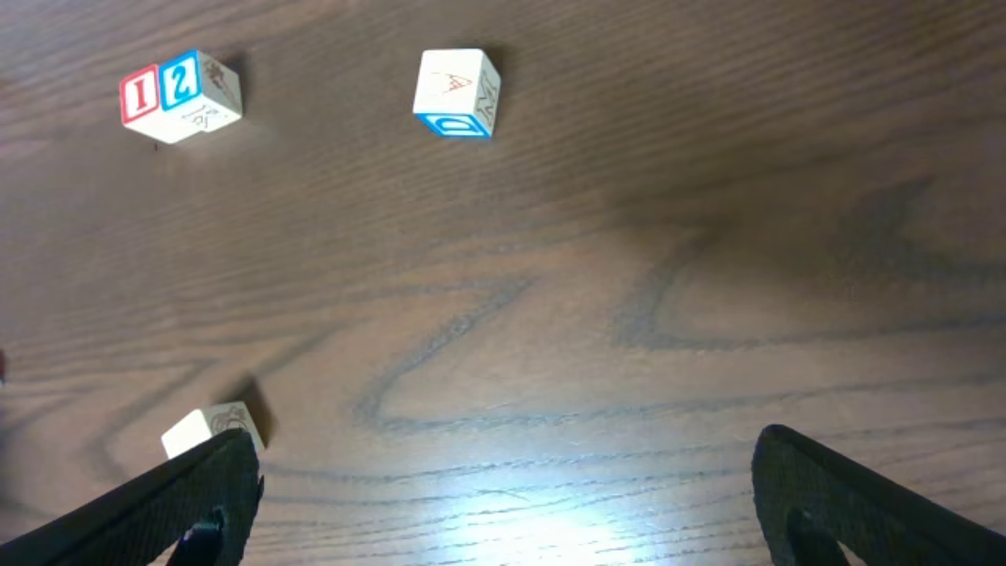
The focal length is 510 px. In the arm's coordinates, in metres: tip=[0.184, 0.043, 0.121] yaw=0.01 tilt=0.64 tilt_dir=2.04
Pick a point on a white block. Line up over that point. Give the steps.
White block: pixel (459, 77)
Going straight down, the gripper lands at: (597, 401)
Offset right in the picture ~ -0.054 m
Offset up in the picture ~ 0.143 m
Picture right, in the arm's axes = (cos(yaw), sin(yaw)) = (cos(0.01), sin(0.01)) = (1.000, 0.010)
Picture up, in the arm's axes = (-sin(yaw), cos(yaw)) = (-0.010, 1.000)
Move = offset right * picture right + offset up * picture up = -0.054 * (1.000, 0.010) + 0.143 * (-0.010, 1.000) = (-0.055, 0.142) m
Goal = tip + move = (0.184, 0.043) + (-0.055, 0.142) = (0.129, 0.185) m
Length of the move = sqrt((-0.055)**2 + 0.142**2) = 0.152 m
Lined up to begin with (within 0.02 m)? 0.152 >= 0.02, so no
